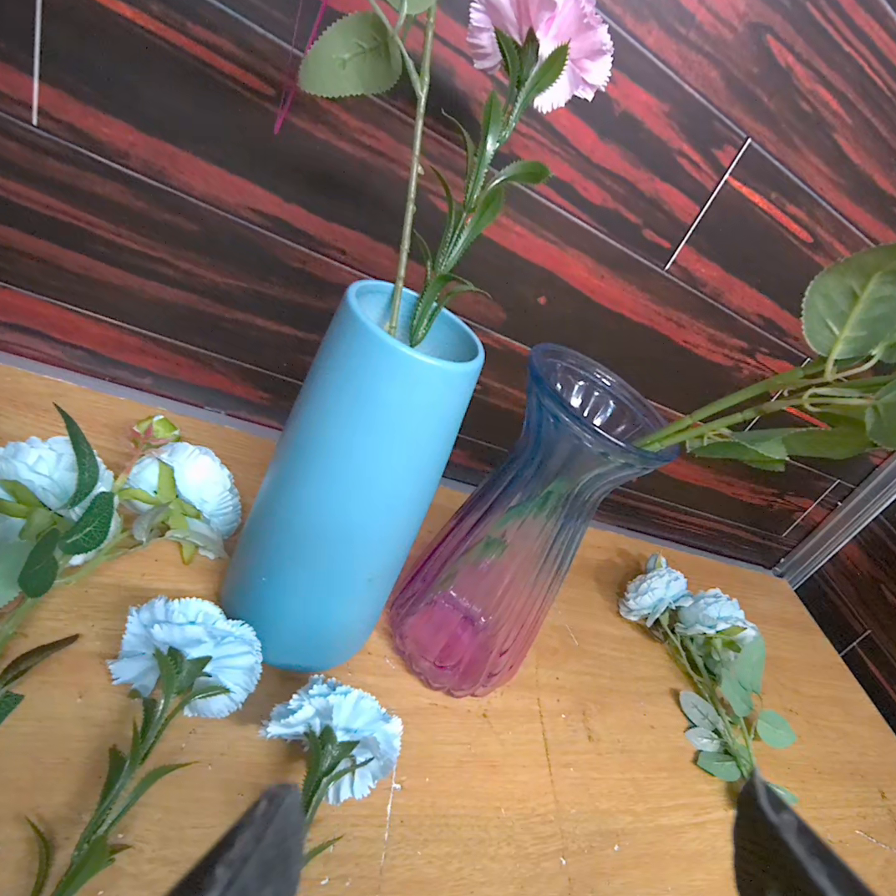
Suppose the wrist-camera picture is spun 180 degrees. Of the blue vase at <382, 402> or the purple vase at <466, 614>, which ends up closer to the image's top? The purple vase.
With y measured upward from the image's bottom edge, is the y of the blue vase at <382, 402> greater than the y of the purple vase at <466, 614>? Yes.
